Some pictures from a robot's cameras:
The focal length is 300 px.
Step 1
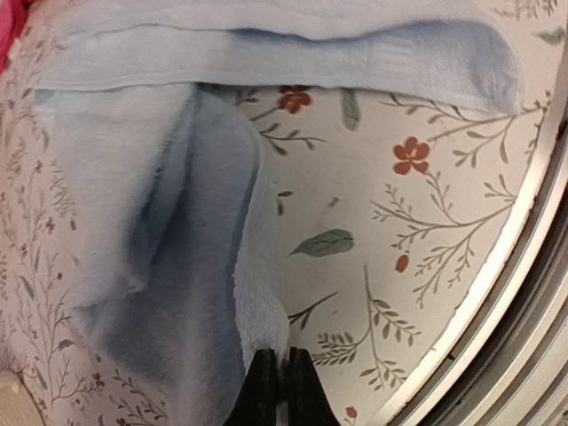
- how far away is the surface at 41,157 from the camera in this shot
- 20.2 centimetres
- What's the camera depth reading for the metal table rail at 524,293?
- 11.8 centimetres
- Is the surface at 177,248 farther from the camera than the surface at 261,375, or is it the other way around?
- The surface at 177,248
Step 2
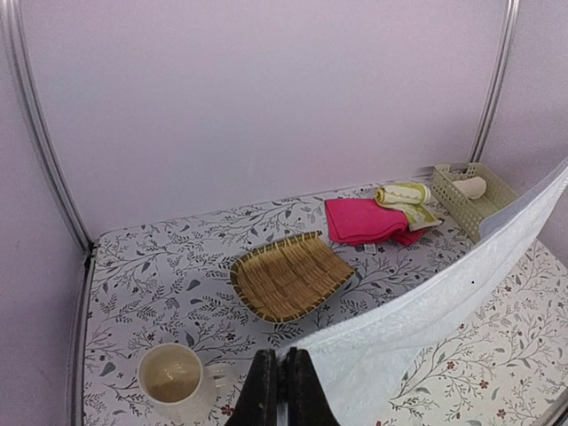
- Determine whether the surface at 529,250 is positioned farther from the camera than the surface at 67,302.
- Yes
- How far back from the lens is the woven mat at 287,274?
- 56.0 centimetres
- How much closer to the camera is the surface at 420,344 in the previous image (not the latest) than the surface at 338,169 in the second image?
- 63.2 centimetres
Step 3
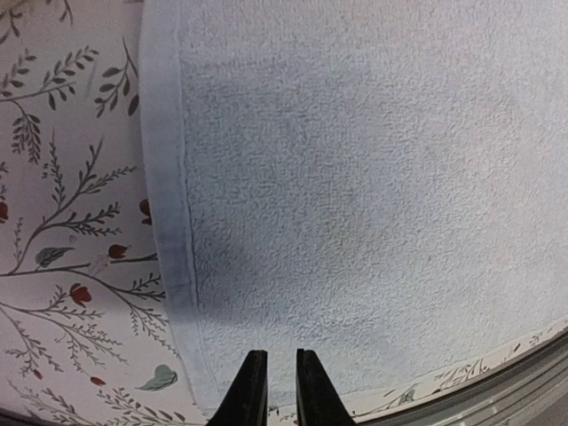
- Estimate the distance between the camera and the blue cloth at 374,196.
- 12.3 centimetres
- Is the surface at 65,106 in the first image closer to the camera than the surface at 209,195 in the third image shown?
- No
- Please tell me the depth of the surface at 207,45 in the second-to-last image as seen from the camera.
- 48.9 centimetres
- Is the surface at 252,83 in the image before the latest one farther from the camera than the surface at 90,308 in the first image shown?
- Yes
